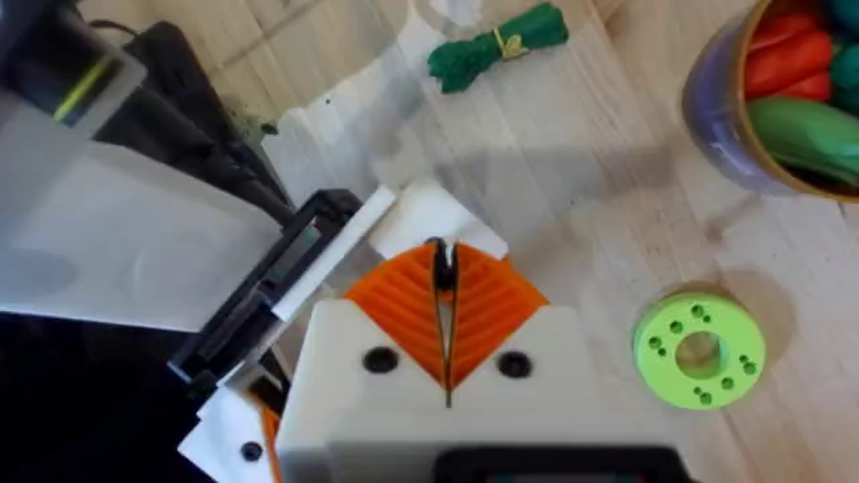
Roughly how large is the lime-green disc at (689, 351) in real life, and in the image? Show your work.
Actual size ≈ 9.1 cm
Edges: (634, 351), (765, 351)
Apparent size = 765 - 634 = 131 px
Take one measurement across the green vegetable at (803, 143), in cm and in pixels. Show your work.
Actual size ≈ 3.6 cm
Edges: (796, 167), (816, 101)
Apparent size = sqrt((816 - 796)^2 + (167 - 101)^2) = 69 px
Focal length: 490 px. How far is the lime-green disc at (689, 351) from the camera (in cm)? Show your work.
Distance from the camera = focal length * actual size / apparent size = 490 * 9.1 / 131 = 34.0 cm
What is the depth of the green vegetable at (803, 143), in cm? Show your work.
Distance from the camera = focal length * actual size / apparent size = 490 * 3.6 / 69 = 25.6 cm
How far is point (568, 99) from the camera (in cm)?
36.5
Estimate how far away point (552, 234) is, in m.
0.38
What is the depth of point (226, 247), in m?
0.19
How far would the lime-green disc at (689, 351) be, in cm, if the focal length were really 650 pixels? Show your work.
Distance from the camera = focal length * actual size / apparent size = 650 * 9.1 / 131 = 45.2 cm
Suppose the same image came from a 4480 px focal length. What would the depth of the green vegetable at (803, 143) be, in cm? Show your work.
Distance from the camera = focal length * actual size / apparent size = 4480 * 3.6 / 69 = 233.7 cm
